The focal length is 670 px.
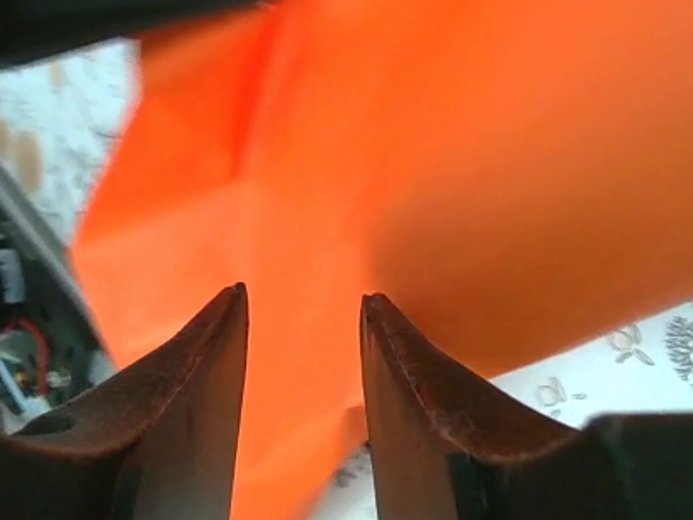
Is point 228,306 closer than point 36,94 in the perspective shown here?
Yes

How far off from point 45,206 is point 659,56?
352mm

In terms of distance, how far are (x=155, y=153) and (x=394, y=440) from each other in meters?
0.135

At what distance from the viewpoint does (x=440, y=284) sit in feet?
0.617

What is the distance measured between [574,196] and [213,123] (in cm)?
10.4

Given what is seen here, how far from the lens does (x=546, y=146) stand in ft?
0.553

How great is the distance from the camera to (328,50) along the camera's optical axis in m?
0.192

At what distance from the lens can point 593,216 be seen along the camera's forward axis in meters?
0.167

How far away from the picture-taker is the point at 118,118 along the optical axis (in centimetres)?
32.8

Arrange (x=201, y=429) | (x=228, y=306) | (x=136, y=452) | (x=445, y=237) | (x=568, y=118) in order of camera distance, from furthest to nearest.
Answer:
(x=445, y=237), (x=568, y=118), (x=228, y=306), (x=201, y=429), (x=136, y=452)

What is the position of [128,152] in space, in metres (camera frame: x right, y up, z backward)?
(-0.066, 0.032, -0.196)

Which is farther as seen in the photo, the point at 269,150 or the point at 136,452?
the point at 269,150

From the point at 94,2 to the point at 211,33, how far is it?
3.3 cm

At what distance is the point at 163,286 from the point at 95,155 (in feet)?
0.515

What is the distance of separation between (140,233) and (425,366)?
145 mm

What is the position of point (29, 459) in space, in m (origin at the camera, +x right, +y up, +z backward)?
(-0.020, -0.013, -0.042)

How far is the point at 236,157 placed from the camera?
208 mm

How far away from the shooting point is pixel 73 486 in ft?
0.154

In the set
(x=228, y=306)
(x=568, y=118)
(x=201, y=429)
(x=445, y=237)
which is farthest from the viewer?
(x=445, y=237)

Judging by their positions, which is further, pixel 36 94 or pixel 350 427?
pixel 36 94

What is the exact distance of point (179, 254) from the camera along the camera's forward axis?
0.719ft

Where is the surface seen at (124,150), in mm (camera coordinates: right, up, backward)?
(-66, 33, -195)

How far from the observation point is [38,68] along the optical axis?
1.235ft
